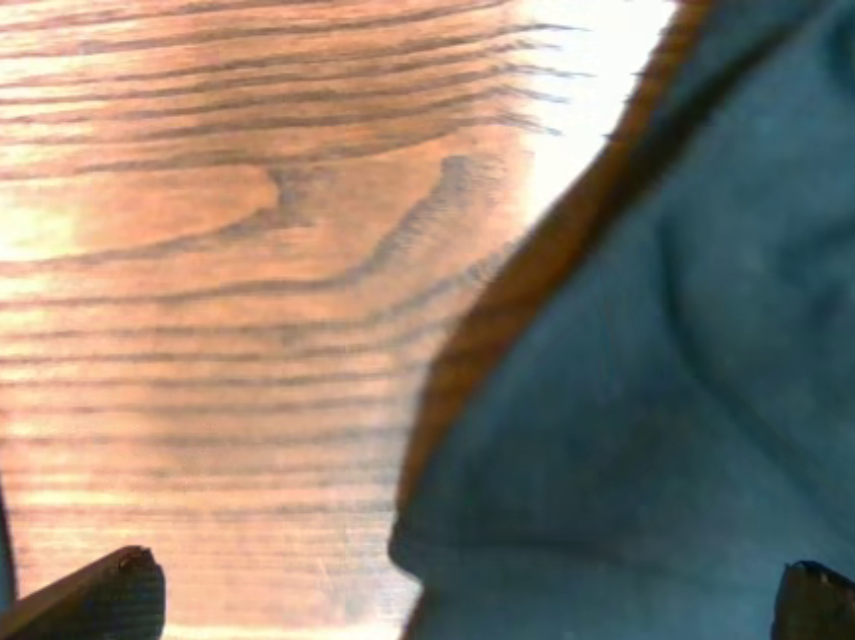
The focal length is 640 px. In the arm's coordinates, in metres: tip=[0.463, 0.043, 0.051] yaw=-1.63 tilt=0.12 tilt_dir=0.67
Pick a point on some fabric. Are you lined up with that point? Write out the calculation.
Fabric: pixel (798, 386)
Going straight down, the gripper lands at: (490, 415)
Offset right in the picture ≈ 0.067 m
Offset up in the picture ≈ 0.011 m
Picture right, in the arm's axes = (cos(yaw), sin(yaw)) = (cos(-1.63), sin(-1.63)) = (-0.059, -0.998)
Picture up, in the arm's axes = (-sin(yaw), cos(yaw)) = (0.998, -0.059)
Move = offset right × picture right + offset up × picture up = 0.067 × (-0.059, -0.998) + 0.011 × (0.998, -0.059) = (0.007, -0.068) m
Target = tip + move = (0.463, 0.043) + (0.007, -0.068) = (0.470, -0.025) m
Distance to move = √(0.007² + (-0.068)²) = 0.068 m
Lined up (within 0.02 m)? 0.068 ≥ 0.02, so no
